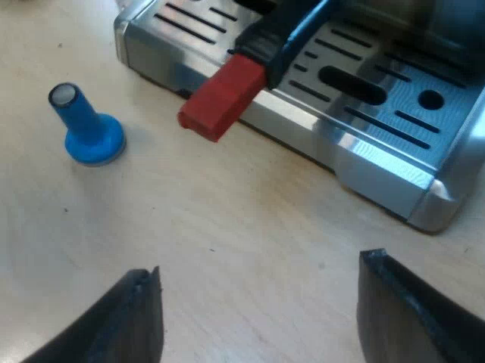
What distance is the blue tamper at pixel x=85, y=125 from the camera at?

14.8 in.

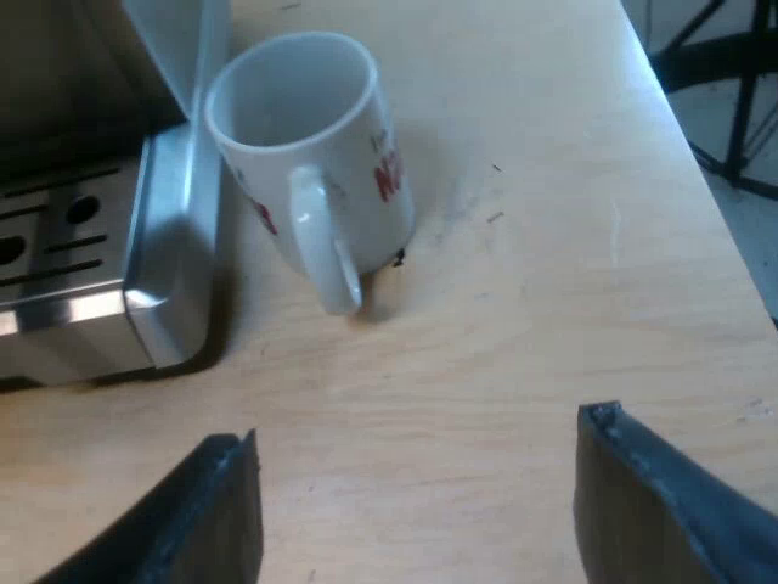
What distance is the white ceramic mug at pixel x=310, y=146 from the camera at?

12.5 in.

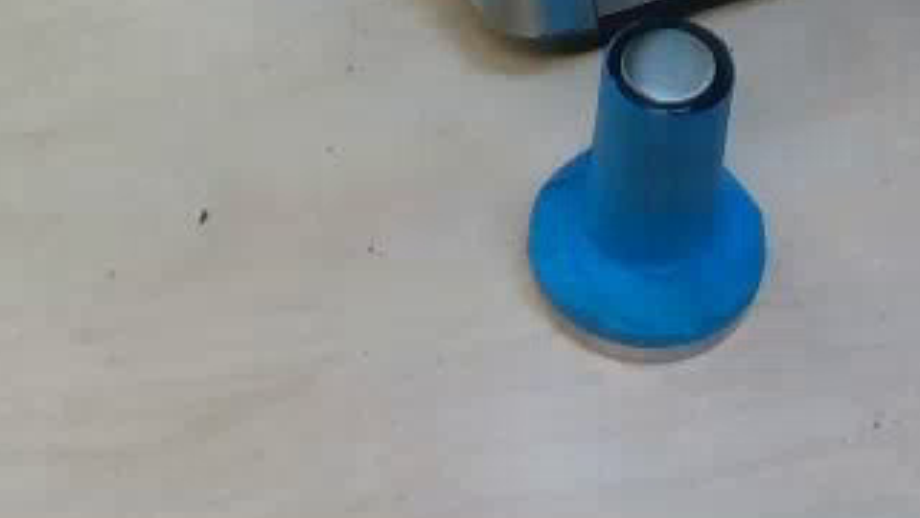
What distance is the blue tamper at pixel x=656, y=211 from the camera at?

13.6 in.

